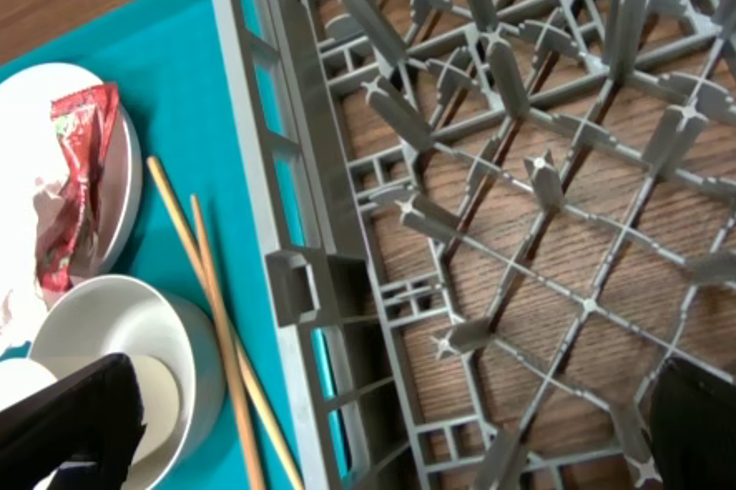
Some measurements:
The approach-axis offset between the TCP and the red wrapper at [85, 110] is 10.4 inches.
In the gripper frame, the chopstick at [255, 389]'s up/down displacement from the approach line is 6.2 inches down.
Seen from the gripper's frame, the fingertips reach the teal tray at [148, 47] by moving 7.0 inches left, 0.1 inches up and 12.7 inches forward.
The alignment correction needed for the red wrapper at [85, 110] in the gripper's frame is 7.9 inches left and 1.1 inches down.
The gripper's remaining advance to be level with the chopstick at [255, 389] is 6.2 inches.
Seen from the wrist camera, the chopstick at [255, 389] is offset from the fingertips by 3.1 inches left.
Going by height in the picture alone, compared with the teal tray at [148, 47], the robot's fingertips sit lower.
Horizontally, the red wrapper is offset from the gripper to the left.
